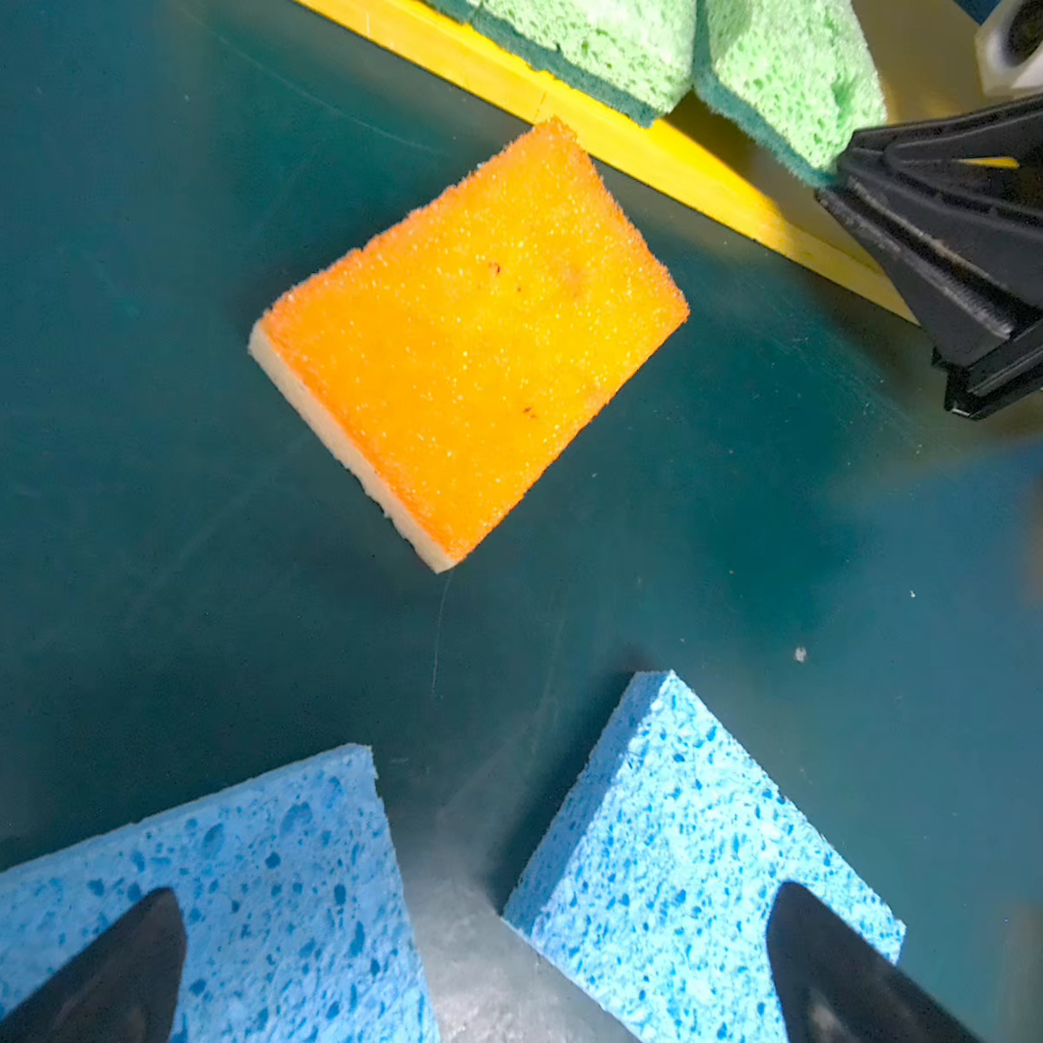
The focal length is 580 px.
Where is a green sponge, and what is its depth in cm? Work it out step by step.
Location: (784, 67)
Endpoints: (697, 92), (881, 92)
Span in the image = 881 − 697 = 184 px
Actual span ≈ 6.2 cm
Distance from the camera = focal length × actual span ÷ span in the image = 580 × 6.2 ÷ 184 = 19.5 cm
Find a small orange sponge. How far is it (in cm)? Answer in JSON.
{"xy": [448, 353], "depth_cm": 14.3}
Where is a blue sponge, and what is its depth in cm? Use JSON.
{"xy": [674, 845], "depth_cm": 15.8}
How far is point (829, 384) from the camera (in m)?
0.239
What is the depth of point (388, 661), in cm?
14.6
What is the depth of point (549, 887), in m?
0.143
